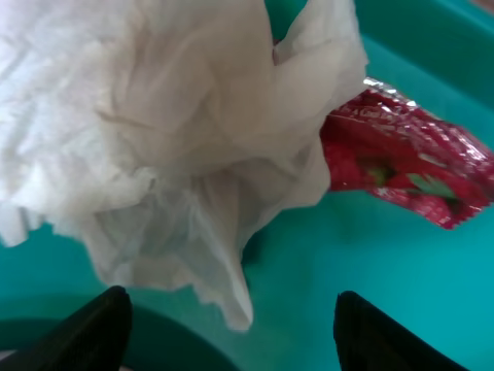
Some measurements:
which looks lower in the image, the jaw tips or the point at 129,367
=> the point at 129,367
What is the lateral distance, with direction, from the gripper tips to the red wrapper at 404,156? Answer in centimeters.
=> right: 4.1 centimeters
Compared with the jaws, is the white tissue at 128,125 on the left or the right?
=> left
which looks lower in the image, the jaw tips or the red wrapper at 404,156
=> the jaw tips
